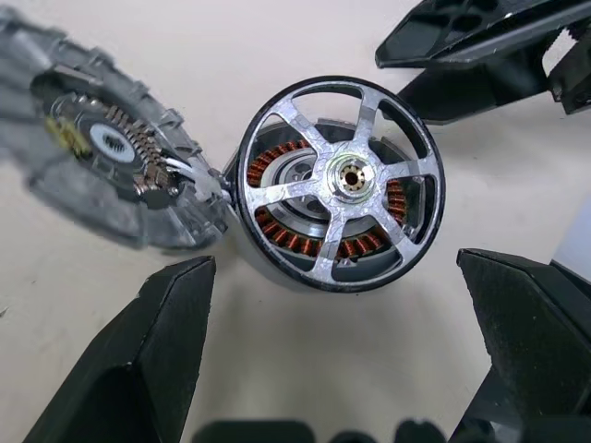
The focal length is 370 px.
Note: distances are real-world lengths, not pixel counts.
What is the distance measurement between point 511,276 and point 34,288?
0.537 feet

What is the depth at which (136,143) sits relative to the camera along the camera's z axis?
4.52 inches

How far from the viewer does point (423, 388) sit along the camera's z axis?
0.139m

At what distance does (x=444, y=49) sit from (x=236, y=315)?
0.123 m

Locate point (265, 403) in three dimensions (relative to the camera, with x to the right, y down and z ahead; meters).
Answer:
(-0.011, 0.064, 0.129)

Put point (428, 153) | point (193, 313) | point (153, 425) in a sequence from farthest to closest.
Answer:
point (428, 153) → point (193, 313) → point (153, 425)

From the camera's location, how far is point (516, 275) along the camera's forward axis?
78 millimetres

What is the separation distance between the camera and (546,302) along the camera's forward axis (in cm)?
6.8

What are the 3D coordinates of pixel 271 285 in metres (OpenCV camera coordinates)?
(-0.011, 0.027, 0.157)

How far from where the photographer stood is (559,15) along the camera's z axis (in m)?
0.108

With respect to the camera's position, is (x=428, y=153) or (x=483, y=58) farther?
(x=428, y=153)

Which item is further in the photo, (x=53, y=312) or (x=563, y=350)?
(x=53, y=312)

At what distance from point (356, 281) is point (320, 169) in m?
0.043

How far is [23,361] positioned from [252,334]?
0.081 m

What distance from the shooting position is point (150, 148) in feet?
0.380

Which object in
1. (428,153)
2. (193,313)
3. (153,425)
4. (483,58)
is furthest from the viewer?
(428,153)

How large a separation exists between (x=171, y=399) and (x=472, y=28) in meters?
0.134

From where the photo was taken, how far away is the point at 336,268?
13.3 cm

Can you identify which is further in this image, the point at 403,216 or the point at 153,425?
the point at 403,216

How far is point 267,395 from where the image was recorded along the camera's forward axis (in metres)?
0.131

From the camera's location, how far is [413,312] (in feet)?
0.510

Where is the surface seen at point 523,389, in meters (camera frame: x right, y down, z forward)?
(0.047, 0.034, 0.075)

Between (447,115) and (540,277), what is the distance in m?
0.100
